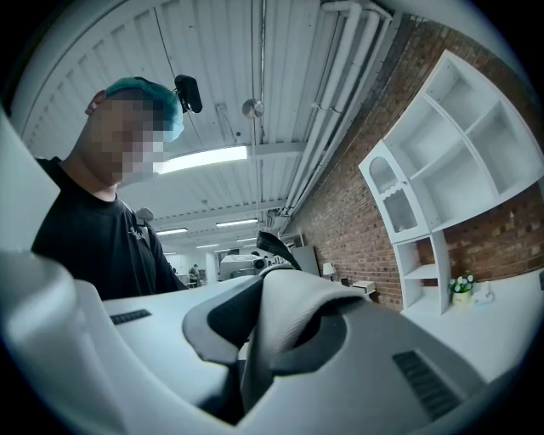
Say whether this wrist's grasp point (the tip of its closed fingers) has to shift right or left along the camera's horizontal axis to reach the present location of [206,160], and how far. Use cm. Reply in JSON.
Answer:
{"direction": "left", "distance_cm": 71.3}

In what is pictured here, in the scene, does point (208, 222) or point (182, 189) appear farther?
point (208, 222)

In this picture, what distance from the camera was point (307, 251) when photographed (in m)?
2.687

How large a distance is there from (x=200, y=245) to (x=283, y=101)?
4.294m

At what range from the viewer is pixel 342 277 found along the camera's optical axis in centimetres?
177.0

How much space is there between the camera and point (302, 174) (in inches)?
76.40

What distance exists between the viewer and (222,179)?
234.7 centimetres

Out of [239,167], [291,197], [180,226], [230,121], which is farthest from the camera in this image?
[180,226]

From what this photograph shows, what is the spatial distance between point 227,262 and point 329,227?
84.68 inches

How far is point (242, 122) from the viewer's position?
1368 mm

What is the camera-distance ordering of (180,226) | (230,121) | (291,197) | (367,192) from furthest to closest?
(180,226) → (291,197) → (230,121) → (367,192)

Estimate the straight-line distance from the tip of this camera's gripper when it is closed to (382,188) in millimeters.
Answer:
1014

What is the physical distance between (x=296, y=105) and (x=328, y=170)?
3.411ft

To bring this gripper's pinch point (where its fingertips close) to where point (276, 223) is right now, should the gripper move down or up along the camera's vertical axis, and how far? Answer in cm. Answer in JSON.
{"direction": "down", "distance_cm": 23.6}

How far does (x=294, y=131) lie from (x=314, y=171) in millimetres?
687

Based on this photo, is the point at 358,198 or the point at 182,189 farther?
the point at 182,189

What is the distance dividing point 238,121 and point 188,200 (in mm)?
2273

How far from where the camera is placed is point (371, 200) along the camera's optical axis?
3.746 feet

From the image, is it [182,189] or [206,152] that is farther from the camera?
[182,189]

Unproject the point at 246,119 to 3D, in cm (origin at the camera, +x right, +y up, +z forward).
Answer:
(-28.3, 114.8, 133.4)

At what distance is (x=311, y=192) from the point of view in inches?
101.22

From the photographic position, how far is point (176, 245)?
375.1cm

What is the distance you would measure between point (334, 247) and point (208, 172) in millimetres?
2511

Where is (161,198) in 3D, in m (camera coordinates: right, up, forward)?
(-2.452, 0.368, 2.424)

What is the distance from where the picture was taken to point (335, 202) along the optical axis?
71.12 inches

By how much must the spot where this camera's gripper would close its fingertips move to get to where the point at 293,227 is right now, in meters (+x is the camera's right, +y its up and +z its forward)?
(0.772, -0.353, 3.938)

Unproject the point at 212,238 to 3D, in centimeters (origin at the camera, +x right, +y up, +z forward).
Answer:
(-185.7, -76.9, 392.2)
